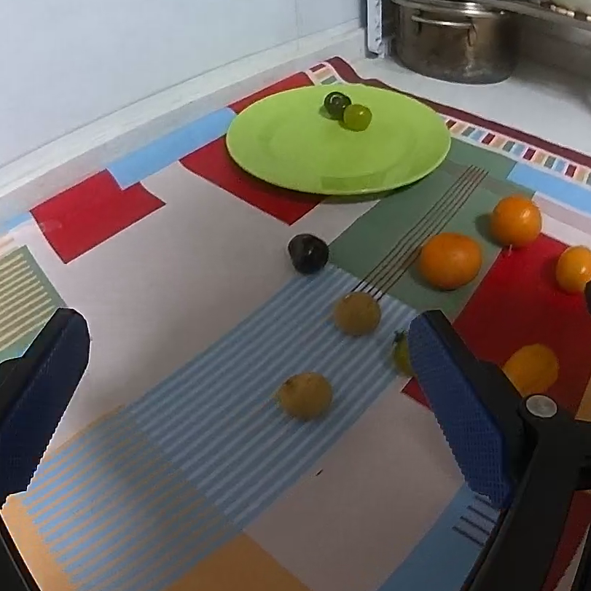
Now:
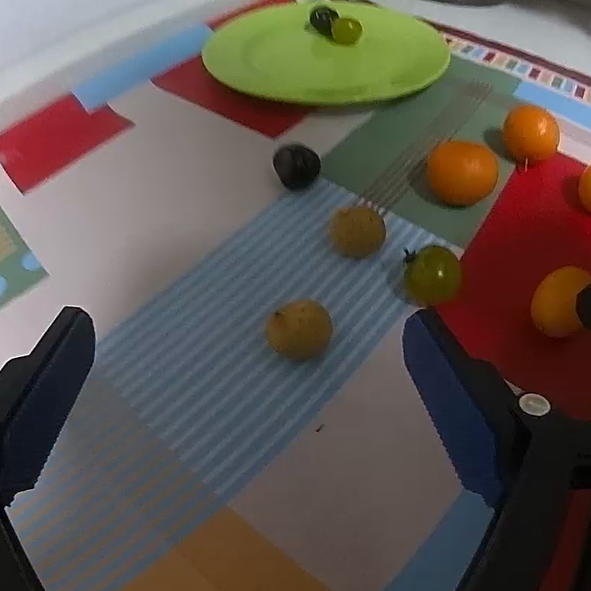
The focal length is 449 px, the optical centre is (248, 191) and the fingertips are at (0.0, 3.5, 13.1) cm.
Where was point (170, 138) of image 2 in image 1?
[197, 217]
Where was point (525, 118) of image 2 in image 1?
[511, 208]
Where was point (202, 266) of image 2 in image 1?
[224, 338]
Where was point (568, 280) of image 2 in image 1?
[535, 357]
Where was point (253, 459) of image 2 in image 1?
[265, 495]
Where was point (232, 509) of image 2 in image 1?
[247, 534]
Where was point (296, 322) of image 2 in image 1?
[303, 389]
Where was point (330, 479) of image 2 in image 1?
[327, 512]
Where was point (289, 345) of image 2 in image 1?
[297, 407]
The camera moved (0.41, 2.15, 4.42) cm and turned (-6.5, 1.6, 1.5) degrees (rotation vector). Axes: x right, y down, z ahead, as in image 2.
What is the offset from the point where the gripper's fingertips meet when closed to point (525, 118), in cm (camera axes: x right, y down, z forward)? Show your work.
Match in image 1: (511, 208)
Lens distortion: too large to triangulate
Estimated depth ~ 24.6 cm
Right of the camera ~ 17.7 cm
Down from the camera ~ -4.7 cm
Offset = (right, down, depth) - fingertips = (17.7, -4.7, 24.6) - (0.0, 3.5, 13.1) = (17.7, -8.2, 11.5) cm
Between the fingers? no
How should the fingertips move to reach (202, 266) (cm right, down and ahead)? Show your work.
Match in image 1: (224, 338)
Lens distortion: too large to triangulate
Estimated depth ~ 23.3 cm
Right of the camera = (x - centre x) * depth / focal length = (202 - 248) * 23.3 / 449 = -2.4 cm
Down from the camera = (y - centre y) * depth / focal length = (266 - 191) * 23.3 / 449 = 3.9 cm
Offset = (right, down, depth) - fingertips = (-2.4, 3.9, 23.3) - (0.0, 3.5, 13.1) = (-2.4, 0.4, 10.2) cm
Between the fingers? no
